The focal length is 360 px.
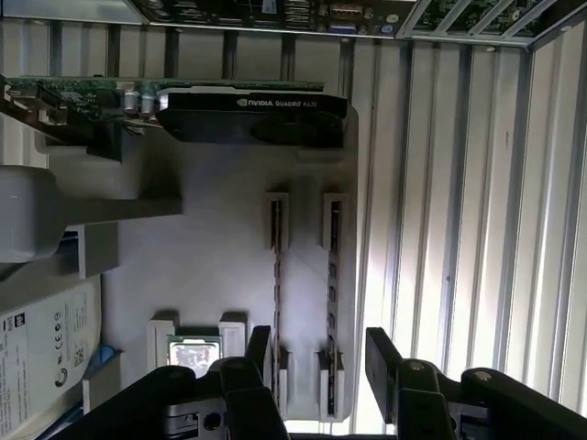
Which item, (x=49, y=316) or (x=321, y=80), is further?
(x=321, y=80)

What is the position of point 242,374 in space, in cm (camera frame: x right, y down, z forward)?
(-1.4, 4.2, 10.1)

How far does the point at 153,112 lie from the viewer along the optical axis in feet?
0.576

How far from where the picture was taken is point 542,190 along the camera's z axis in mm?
243

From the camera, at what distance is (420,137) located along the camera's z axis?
9.47 inches

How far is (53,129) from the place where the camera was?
0.187m

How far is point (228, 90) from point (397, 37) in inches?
4.93

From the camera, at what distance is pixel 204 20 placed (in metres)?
0.221

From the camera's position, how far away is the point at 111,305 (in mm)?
245

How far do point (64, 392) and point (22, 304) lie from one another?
6.5 centimetres

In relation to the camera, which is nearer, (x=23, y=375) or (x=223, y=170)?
(x=23, y=375)

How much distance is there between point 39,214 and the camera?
0.358 feet

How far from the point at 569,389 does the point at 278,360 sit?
8.16 inches

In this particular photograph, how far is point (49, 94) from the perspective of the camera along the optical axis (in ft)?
0.557

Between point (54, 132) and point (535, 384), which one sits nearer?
point (54, 132)

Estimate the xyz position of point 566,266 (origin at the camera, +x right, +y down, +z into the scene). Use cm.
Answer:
(18.7, 2.9, 24.7)

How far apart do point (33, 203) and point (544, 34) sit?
26.8 centimetres

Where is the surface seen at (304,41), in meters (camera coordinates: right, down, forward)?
(0.007, -0.120, 0.237)

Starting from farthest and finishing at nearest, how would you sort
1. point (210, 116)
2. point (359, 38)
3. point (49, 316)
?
1. point (359, 38)
2. point (49, 316)
3. point (210, 116)

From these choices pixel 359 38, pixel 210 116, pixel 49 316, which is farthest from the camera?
pixel 359 38

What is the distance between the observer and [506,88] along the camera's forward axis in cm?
23.7

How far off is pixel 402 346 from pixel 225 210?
0.153 meters

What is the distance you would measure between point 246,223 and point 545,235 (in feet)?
0.667
